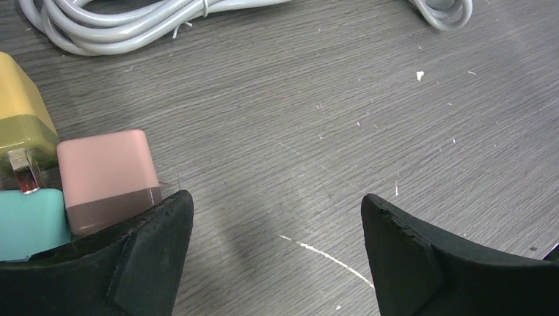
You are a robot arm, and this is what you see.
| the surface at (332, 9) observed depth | 253 millimetres |
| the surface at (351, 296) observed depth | 205 millimetres |
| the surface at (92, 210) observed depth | 143 millimetres |
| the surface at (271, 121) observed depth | 213 millimetres |
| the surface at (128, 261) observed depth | 86 millimetres |
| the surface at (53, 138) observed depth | 150 millimetres |
